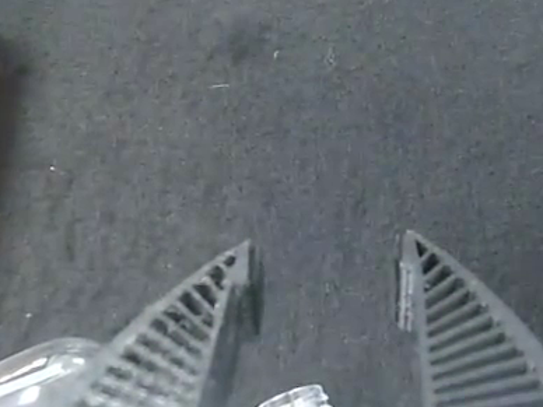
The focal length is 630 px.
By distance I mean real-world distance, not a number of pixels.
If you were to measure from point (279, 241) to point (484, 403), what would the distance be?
0.408 feet

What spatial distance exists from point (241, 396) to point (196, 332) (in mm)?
86

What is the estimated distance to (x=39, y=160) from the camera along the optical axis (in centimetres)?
24.4

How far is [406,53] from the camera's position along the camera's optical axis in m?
0.233

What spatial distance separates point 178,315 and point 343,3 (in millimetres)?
172

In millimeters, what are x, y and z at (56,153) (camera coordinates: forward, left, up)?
(244, 80, 19)

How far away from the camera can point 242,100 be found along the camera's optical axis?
23.8 cm

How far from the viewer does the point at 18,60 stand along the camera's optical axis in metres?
0.268

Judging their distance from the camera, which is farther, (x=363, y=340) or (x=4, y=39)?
(x=4, y=39)

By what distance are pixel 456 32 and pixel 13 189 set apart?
17.4 cm

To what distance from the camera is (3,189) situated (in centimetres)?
24.1

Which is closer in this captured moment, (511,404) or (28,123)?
(511,404)

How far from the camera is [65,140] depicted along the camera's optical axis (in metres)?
0.246

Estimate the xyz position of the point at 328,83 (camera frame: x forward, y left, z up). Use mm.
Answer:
(234, -21, 45)

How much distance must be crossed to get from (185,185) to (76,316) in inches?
2.19

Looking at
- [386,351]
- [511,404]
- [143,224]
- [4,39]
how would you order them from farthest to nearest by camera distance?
[4,39] > [143,224] > [386,351] > [511,404]

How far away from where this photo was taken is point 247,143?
22.9 centimetres

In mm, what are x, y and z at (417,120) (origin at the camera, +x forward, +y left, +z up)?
(219, -52, 29)

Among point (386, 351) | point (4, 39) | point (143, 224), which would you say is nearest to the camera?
point (386, 351)

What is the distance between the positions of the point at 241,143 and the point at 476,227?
0.287 ft

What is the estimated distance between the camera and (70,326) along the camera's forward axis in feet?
0.697

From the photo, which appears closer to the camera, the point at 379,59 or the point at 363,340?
the point at 363,340

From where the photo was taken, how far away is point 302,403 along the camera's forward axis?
0.165m
